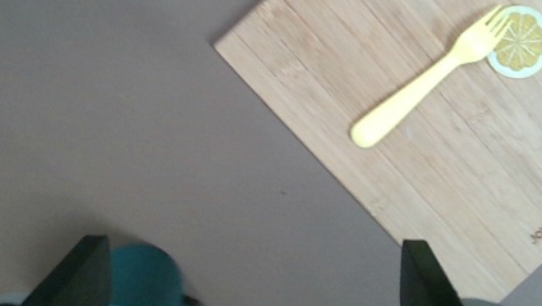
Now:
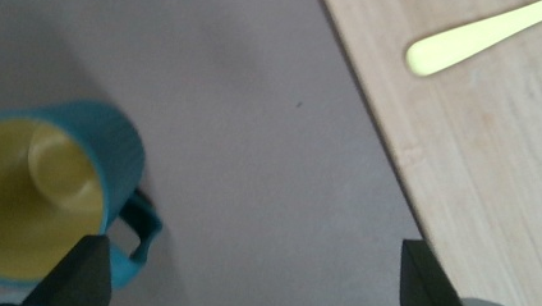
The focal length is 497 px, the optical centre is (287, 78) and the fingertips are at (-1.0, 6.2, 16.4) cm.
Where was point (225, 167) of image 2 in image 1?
[245, 257]
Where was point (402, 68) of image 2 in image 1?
[351, 145]
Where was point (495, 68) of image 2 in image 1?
[424, 120]
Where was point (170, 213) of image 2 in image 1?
[216, 305]
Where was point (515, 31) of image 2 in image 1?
[431, 88]
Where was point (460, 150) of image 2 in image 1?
[416, 189]
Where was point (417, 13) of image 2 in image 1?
[349, 100]
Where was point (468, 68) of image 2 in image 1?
[402, 127]
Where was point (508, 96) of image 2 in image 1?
[440, 137]
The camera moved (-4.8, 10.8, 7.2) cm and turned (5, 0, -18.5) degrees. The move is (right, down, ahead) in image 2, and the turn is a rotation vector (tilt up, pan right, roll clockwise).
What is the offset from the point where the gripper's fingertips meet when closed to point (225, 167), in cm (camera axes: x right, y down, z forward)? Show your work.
Match in image 1: (245, 257)
Lens distortion: small
Without the rotation = (245, 257) rotated by (-5, 0, 18.5) degrees = (180, 283)
Shift in y = 283 − 167 = 116 px
Pixels from centre = 283 − 78 = 205 px
Depth = (focal length × move down − pixels from centre × move ahead) / shift = (497 × 10.8 − 205 × 7.2) / 116 = (5367.6 − 1476) / 116 = 3891.6 / 116 = 33.5 cm
Right of the camera = (x − centre x) × depth / focal length = (225 − 287) × 33.5 / 497 = -4.2 cm
Down from the camera = (y − centre y) × depth / focal length = (167 − 78) × 33.5 / 497 = 6.0 cm
Offset = (right, down, depth) − fingertips = (-4.2, 6.0, 33.5) − (-1.0, 6.2, 16.4) = (-3.2, -0.2, 17.1) cm
Between the fingers? no
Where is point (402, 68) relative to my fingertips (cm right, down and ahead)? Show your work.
Match in image 1: (351, 145)
Lens distortion: small
Without the rotation = (351, 145) rotated by (-5, 0, 18.5) degrees = (320, 206)
Shift in y = 206 − 68 = 138 px
Pixels from centre = 206 − 78 = 128 px
Depth = (focal length × move down − pixels from centre × move ahead) / shift = (497 × 10.8 − 128 × 7.2) / 138 = (5367.6 − 921.6) / 138 = 4446 / 138 = 32.2 cm
Right of the camera = (x − centre x) × depth / focal length = (402 − 287) × 32.2 / 497 = 7.5 cm
Down from the camera = (y − centre y) × depth / focal length = (68 − 78) × 32.2 / 497 = -0.6 cm
Offset = (right, down, depth) − fingertips = (7.5, -0.6, 32.2) − (-1.0, 6.2, 16.4) = (8.5, -6.8, 15.8) cm
Between the fingers? no
